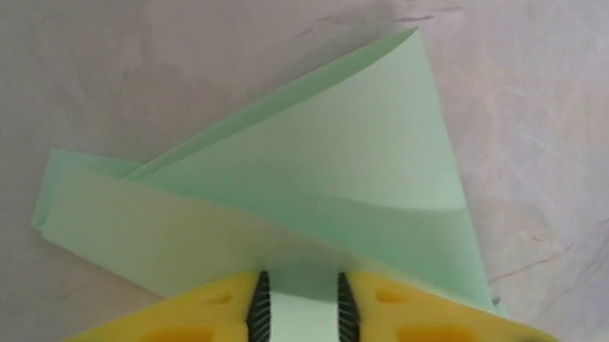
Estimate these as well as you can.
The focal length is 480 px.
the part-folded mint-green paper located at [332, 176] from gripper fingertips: 25mm
